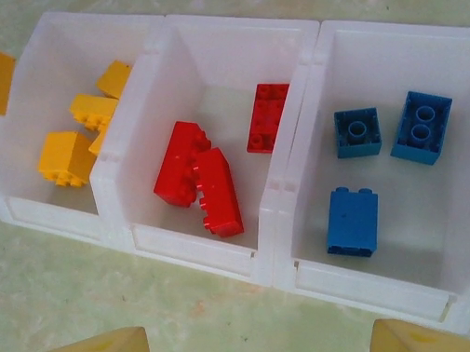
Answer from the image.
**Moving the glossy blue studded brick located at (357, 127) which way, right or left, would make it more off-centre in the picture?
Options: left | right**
right

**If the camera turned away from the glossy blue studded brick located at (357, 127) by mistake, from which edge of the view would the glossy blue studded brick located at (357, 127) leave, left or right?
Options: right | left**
right

